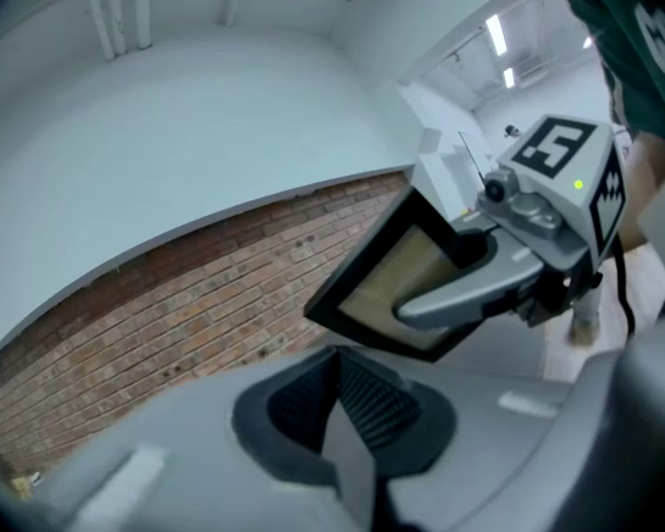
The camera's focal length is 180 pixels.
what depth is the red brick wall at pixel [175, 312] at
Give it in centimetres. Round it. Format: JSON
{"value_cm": 58}
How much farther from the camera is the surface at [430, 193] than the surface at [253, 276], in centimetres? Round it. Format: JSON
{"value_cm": 57}
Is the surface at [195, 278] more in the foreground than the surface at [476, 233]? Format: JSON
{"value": false}
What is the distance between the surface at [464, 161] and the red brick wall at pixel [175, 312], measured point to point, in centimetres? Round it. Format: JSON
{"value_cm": 309}
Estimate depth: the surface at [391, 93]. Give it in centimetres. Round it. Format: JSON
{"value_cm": 110}
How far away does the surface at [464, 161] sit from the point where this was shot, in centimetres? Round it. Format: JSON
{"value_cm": 190}
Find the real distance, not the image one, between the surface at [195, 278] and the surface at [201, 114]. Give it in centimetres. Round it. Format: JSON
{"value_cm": 74}
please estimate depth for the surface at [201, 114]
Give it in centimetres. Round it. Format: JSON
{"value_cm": 57}
